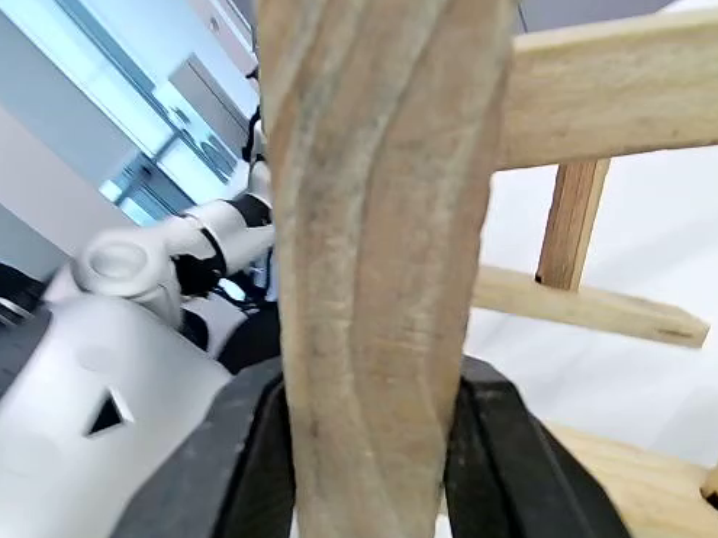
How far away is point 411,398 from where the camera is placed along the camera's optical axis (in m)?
0.072

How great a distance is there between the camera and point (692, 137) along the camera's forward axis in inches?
3.01

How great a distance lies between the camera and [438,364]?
7.1cm

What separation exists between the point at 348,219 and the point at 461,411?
0.036m

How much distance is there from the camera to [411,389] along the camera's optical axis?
7.2 centimetres

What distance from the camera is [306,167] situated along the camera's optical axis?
2.65 inches

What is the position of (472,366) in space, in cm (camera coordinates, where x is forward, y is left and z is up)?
(7.9, -2.1, -1.8)

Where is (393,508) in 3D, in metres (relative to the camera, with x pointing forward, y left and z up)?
(0.079, -0.007, -0.045)

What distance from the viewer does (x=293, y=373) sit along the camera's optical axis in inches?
2.90

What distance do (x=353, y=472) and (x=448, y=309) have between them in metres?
0.035

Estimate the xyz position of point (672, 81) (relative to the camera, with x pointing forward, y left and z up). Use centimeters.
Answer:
(7.5, -5.3, 3.2)

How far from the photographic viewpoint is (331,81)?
2.55 inches

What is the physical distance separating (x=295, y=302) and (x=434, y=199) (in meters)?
0.027

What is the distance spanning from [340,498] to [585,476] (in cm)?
4.4

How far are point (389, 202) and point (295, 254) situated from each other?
0.055 feet

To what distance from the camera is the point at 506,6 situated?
60mm

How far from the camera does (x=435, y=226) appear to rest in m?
0.067
